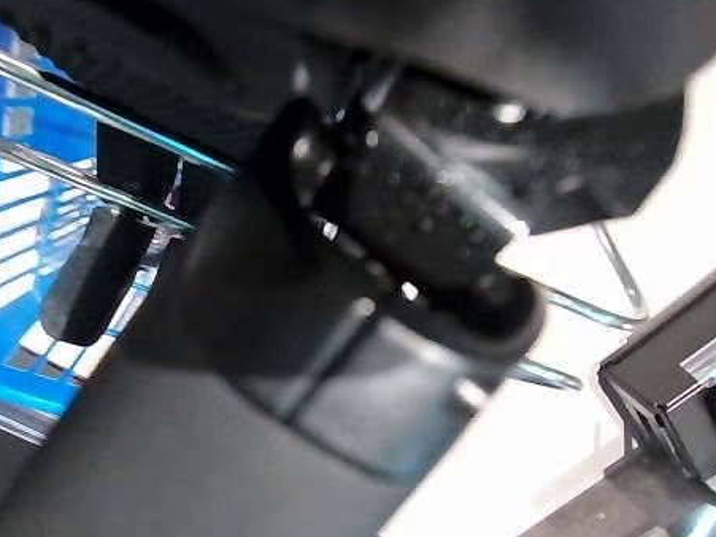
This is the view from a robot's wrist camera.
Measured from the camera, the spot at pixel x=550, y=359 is 35 inches away.
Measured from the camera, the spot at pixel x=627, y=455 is 44 inches away.
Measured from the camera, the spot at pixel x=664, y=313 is 36 inches away.
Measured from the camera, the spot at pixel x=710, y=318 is 34 inches away.
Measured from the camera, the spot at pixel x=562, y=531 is 43 inches away.
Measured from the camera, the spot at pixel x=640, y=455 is 44 inches away.
